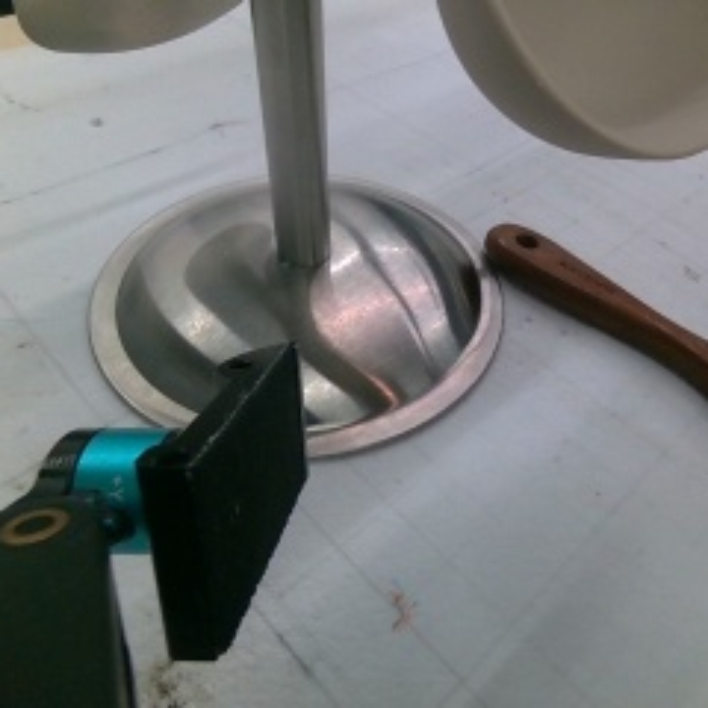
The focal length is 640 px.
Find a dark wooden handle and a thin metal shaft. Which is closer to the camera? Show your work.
Dark wooden handle: at (544, 269), depth ≈ 24.7 cm
Thin metal shaft: at (293, 184), depth ≈ 20.0 cm
Compare the depths: 20.0 < 24.7
Answer: thin metal shaft
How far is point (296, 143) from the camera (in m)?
0.190
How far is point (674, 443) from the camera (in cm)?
21.6
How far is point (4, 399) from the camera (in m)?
0.197
